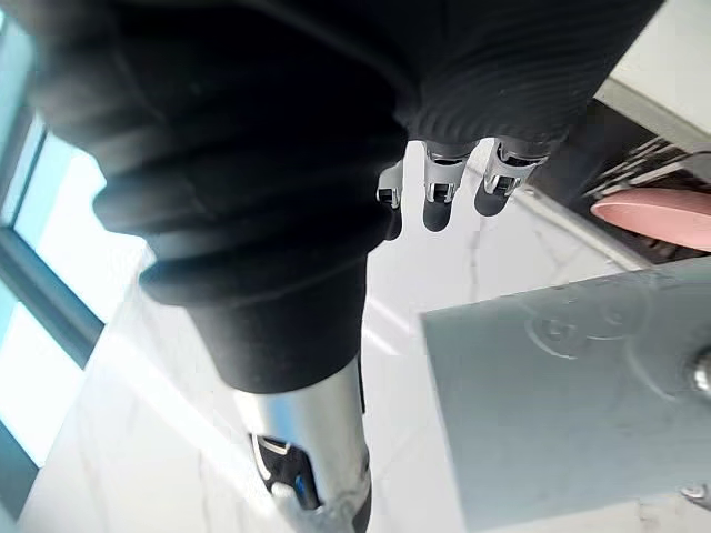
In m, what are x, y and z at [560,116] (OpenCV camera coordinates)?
(0.054, -0.041, 0.084)

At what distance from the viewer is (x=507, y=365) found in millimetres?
72

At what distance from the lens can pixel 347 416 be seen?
0.234ft

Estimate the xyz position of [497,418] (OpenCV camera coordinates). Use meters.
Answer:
(0.033, 0.030, 0.073)

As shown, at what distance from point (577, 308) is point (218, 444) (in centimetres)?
79.1

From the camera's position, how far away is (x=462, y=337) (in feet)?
0.25

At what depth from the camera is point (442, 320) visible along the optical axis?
0.08 metres

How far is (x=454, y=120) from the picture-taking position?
0.287 ft

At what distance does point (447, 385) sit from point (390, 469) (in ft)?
2.18

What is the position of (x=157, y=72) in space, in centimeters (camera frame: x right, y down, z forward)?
(-2.2, -2.5, 4.0)

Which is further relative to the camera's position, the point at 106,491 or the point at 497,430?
the point at 106,491

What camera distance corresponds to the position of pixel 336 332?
6.4 centimetres

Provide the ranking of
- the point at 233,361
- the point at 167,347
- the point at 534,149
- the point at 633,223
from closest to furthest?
the point at 233,361, the point at 534,149, the point at 633,223, the point at 167,347

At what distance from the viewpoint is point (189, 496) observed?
28.73 inches

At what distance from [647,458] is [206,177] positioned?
0.317 feet

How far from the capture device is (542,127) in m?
0.09

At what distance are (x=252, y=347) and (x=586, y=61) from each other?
0.276 ft

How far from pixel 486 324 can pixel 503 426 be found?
0.02m

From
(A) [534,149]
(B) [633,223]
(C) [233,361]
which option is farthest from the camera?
(B) [633,223]

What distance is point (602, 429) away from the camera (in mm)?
68

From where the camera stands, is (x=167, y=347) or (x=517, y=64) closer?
(x=517, y=64)

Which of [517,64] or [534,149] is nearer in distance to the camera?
[517,64]
